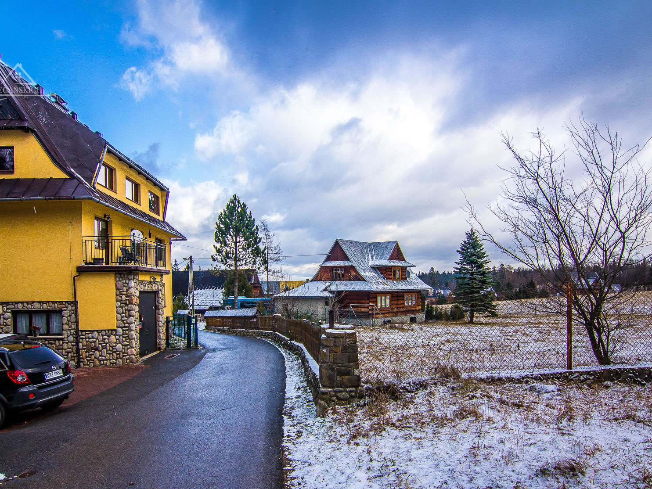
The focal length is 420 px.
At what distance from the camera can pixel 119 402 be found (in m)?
9.63

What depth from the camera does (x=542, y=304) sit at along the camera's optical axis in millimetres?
8571

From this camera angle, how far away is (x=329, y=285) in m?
40.7

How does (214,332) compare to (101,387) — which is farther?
(214,332)

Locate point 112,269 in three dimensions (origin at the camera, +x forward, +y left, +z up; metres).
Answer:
(15.03, 7.83, -0.94)

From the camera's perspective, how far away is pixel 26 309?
14805 millimetres

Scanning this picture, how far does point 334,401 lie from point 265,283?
62.6 meters

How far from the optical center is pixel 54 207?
14741 mm

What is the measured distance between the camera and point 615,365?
25.3 ft

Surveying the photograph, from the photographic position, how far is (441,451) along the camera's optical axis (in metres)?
5.11

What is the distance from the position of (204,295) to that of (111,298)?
50.2m

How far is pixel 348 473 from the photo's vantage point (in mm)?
4967

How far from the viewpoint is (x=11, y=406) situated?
7.78 meters

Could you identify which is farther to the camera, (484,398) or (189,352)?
(189,352)

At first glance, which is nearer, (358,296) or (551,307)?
(551,307)

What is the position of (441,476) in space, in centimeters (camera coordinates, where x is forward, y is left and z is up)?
(455, -125, -253)

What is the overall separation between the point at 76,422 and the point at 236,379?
14.3 ft

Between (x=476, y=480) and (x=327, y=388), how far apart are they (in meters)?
3.14

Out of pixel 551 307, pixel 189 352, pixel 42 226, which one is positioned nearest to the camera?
pixel 551 307

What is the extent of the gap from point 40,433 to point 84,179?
10.9 meters

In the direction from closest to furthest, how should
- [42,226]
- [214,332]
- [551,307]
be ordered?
1. [551,307]
2. [42,226]
3. [214,332]

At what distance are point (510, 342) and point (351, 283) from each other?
86.5 feet

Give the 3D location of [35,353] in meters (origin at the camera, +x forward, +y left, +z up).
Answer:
(8.55, 6.10, -2.28)
